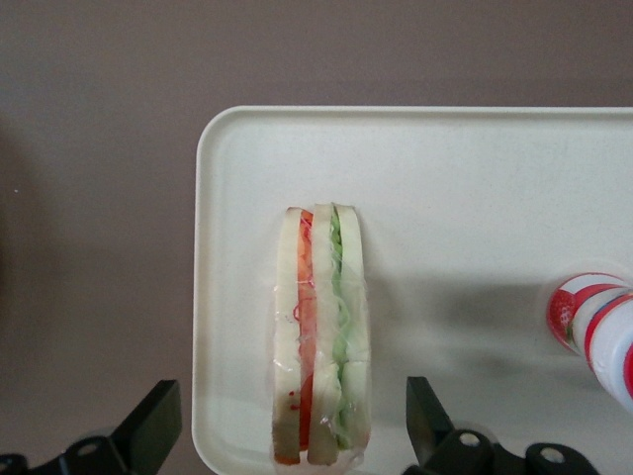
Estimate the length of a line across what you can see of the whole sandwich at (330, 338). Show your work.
Real size ~ 4.7 cm
Opposite edges: (272, 338), (369, 338)
Size in the image = 369 - 272 = 97 px
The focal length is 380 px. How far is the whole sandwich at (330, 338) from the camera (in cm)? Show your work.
Distance = focal length * real size / size in the image = 380 * 4.7 / 97 = 18.4 cm
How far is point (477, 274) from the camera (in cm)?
23.8
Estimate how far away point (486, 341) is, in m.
0.240
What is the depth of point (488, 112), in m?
0.220
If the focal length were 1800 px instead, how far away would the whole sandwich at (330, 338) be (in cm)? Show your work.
Distance = focal length * real size / size in the image = 1800 * 4.7 / 97 = 87.2 cm
